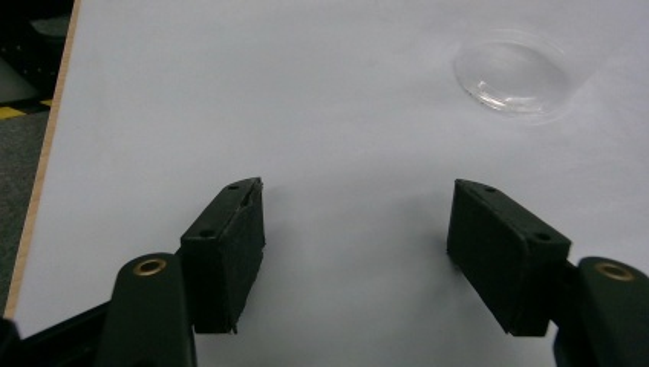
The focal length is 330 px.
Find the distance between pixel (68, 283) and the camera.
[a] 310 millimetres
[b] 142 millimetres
[b]
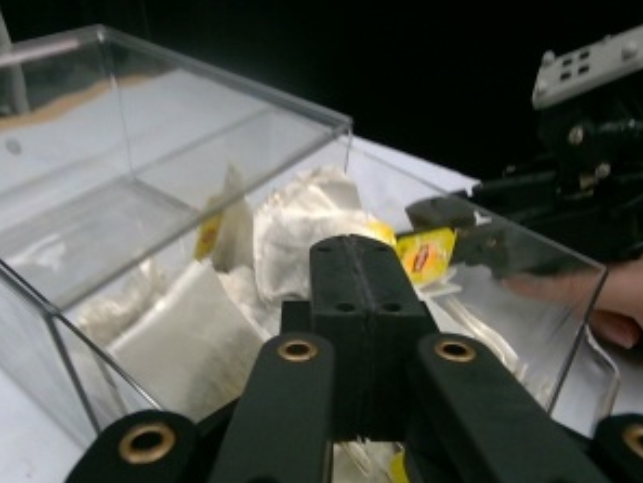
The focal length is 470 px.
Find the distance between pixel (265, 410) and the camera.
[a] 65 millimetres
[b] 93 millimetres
[a]
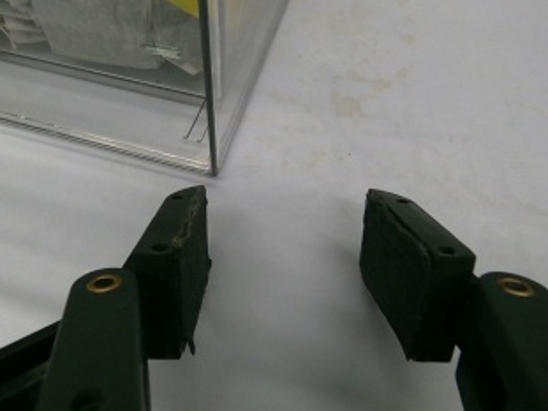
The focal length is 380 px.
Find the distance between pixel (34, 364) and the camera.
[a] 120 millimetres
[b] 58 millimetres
[b]
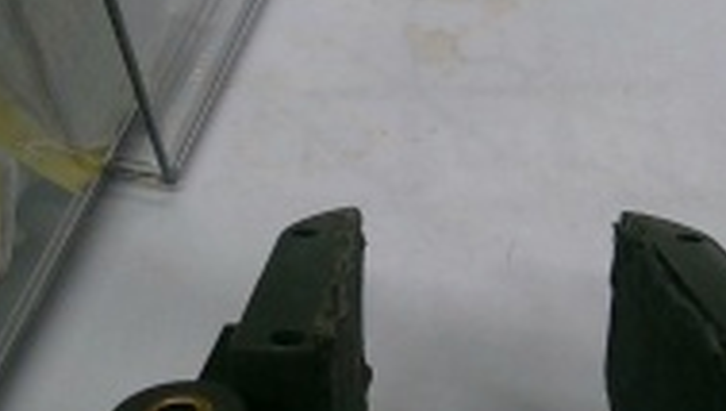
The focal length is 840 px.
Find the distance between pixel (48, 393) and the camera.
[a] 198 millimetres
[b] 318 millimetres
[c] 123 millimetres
[c]
